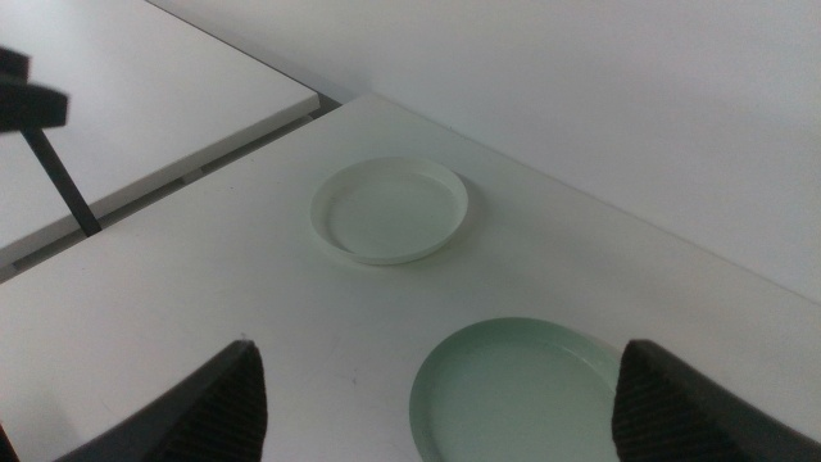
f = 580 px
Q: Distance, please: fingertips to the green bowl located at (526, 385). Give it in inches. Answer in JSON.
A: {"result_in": 16.1}
